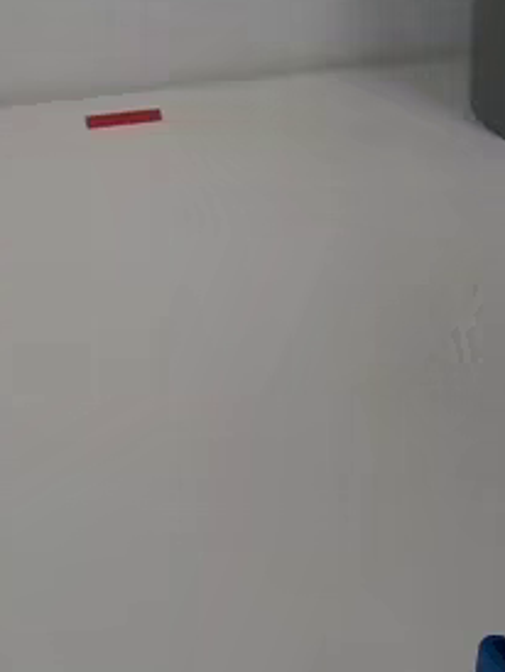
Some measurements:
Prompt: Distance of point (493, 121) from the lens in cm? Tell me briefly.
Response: The image puts point (493, 121) at a depth of 54.3 centimeters.

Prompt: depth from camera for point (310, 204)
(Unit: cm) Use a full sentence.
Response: From where the picture was taken, point (310, 204) is about 47.9 centimeters away.

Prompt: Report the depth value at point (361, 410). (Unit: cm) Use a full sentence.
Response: From the viewpoint of this photo, point (361, 410) is 35.0 centimeters away.

